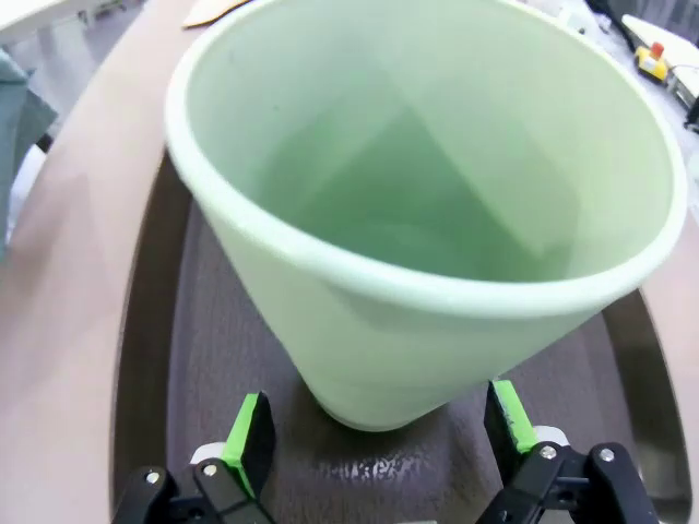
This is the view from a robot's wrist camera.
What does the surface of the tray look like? It is dark with a faint streaky, wood-like grain and a shiny patch near the front.
The spot at pixel (20, 335) nearer to the lens than the pale green cup seen at (425, 217)? nope
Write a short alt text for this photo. A robot gripper with green-tipped fingers faces a pale green cup on a dark tray.
Can you estimate how far the spot at pixel (636, 69) is from the pale green cup seen at (425, 217)? 40.5 inches
I want to know how far the spot at pixel (305, 169) is from the spot at pixel (98, 463). 7.1 inches
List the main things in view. Pale green cup, dark tray, two gripper fingers, light-coloured table
